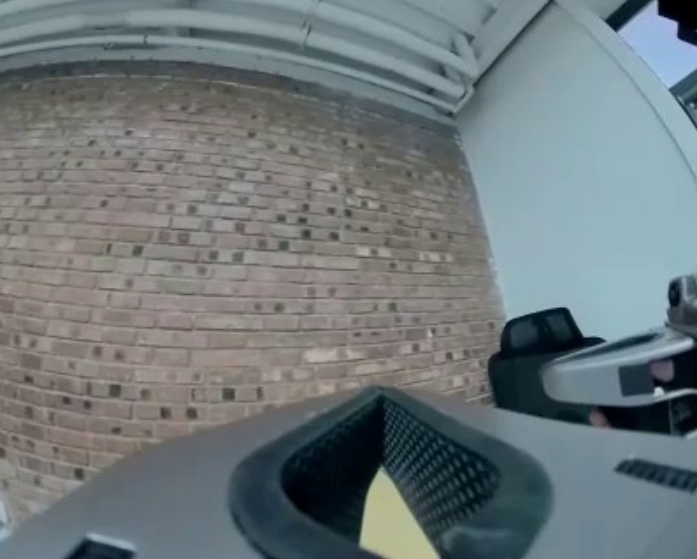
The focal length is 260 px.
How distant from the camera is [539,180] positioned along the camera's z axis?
113.9cm

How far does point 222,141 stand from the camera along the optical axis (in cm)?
106.1

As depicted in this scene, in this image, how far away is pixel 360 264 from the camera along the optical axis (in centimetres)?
112.0

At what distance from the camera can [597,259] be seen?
0.880 metres

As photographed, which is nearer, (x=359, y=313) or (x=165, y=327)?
(x=165, y=327)

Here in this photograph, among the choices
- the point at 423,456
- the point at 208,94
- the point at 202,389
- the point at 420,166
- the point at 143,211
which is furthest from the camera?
the point at 420,166

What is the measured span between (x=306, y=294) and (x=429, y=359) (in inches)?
23.32

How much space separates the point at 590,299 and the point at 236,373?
1.471m

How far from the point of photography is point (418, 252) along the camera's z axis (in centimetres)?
124.3

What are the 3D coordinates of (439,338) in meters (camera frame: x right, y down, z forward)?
(0.409, 0.272, 1.146)

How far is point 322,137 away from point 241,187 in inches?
19.80

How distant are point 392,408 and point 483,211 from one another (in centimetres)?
170.2

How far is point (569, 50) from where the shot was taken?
842 millimetres

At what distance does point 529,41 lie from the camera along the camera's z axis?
41.58 inches

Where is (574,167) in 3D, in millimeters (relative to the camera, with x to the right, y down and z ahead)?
(1090, -536, 953)

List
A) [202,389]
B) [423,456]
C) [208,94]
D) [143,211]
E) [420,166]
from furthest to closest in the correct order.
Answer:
[420,166] → [208,94] → [143,211] → [202,389] → [423,456]

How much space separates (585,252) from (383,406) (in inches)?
53.72

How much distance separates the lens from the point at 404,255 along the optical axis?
1206 millimetres

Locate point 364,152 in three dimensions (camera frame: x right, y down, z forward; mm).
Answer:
(75, -676, 1315)

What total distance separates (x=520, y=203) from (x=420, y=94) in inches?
35.68

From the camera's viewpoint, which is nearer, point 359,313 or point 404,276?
point 359,313

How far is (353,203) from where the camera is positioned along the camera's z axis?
1.198 meters

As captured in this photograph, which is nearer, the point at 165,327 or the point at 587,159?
the point at 165,327
